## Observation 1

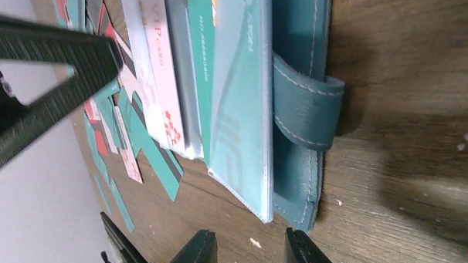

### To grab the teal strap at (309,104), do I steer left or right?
Right.

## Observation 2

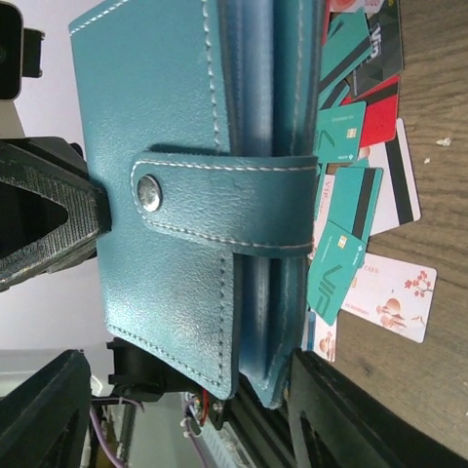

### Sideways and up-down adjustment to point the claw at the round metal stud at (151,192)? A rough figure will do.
1 cm to the left / 4 cm up.

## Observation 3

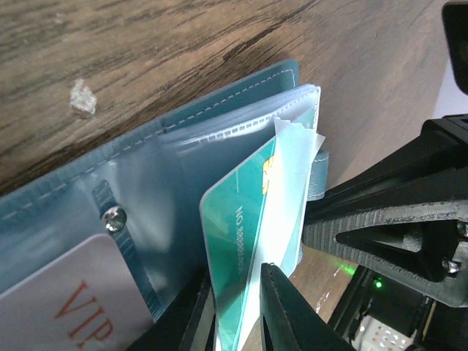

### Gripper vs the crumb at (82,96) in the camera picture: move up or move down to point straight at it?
Up.

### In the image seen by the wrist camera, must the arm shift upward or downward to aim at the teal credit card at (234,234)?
Up.

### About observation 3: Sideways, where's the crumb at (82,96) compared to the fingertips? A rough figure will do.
3 cm to the left.

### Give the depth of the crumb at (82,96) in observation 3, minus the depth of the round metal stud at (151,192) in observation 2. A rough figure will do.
-4 cm.

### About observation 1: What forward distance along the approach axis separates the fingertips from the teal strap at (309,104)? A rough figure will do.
Around 1 cm.

